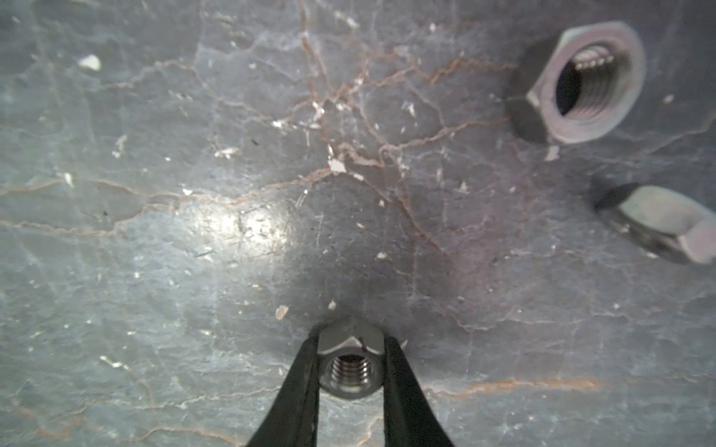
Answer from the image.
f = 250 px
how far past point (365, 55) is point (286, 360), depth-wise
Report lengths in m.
0.033 m

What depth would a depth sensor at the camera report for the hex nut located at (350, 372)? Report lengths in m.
0.091 m

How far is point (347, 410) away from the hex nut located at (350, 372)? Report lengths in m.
0.031 m

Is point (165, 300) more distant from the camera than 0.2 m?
No

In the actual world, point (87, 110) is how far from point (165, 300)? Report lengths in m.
0.061 m

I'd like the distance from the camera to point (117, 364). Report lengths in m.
0.101 m

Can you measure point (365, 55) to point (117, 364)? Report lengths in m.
0.142 m

